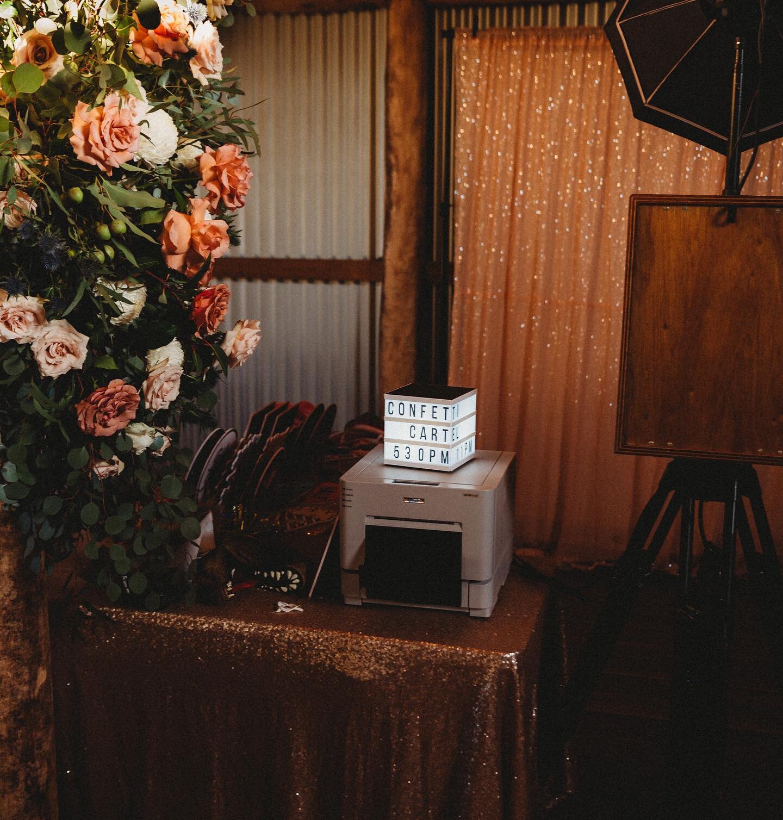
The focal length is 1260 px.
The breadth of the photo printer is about 25 cm.
